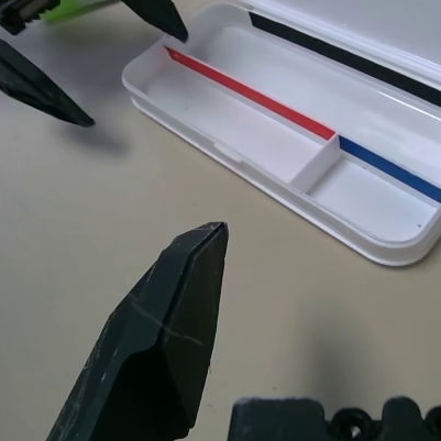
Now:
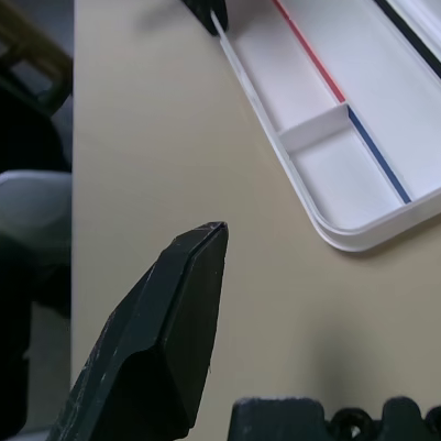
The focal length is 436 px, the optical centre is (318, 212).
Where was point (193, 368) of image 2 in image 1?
on the gripper
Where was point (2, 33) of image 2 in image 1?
out of view
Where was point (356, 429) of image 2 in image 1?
on the gripper
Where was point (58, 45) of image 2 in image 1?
out of view
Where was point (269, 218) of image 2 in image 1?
[76, 300]
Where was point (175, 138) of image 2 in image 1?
out of view
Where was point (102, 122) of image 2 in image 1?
out of view
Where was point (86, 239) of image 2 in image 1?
out of view
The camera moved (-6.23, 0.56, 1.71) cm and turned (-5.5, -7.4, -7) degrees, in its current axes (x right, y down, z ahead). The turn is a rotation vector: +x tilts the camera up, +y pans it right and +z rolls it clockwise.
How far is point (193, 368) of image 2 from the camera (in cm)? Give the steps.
Match in image 1: it moves with the camera, so can't triangulate
Depth by eye ≈ 8.9 cm
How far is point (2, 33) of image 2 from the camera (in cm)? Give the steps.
Match in image 1: out of view, so can't triangulate
Depth by eye ≈ 105.0 cm
